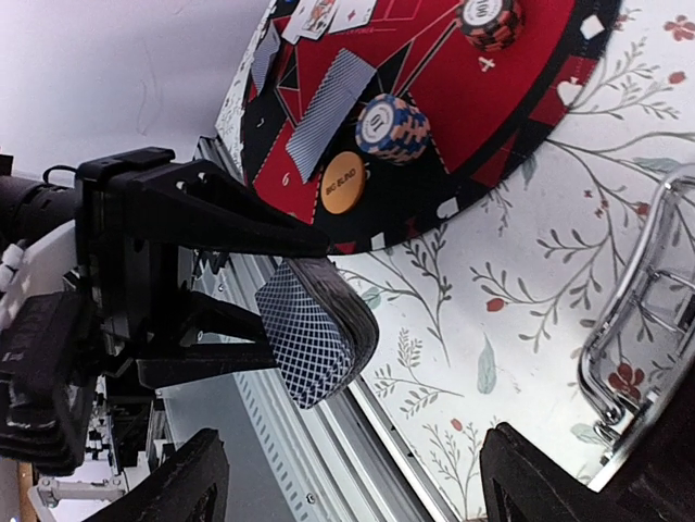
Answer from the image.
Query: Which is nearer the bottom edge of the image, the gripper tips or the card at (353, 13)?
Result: the gripper tips
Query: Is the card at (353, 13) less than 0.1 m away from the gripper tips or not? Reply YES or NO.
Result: NO
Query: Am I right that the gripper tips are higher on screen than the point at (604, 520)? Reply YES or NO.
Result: YES
